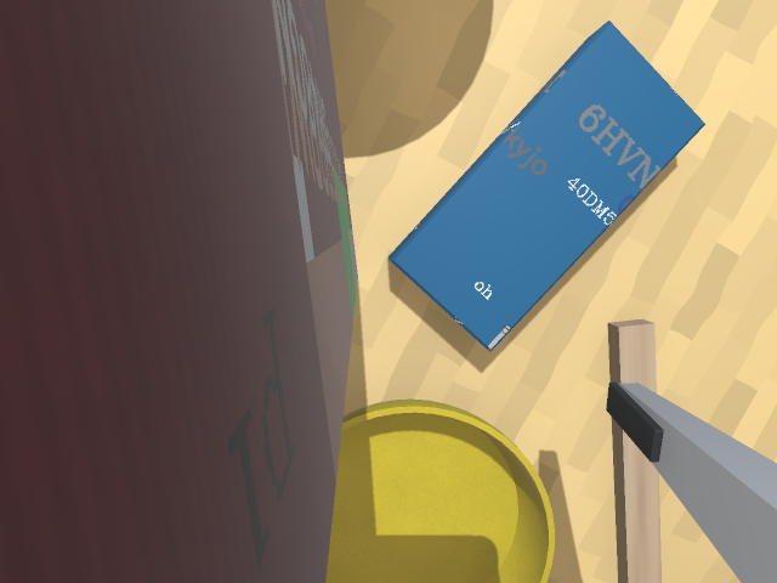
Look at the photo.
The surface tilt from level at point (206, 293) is 90°.
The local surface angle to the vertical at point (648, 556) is 90°.
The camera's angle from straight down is 8°.
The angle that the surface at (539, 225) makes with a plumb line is 90°.
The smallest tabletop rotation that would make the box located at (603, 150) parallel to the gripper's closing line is 47°.
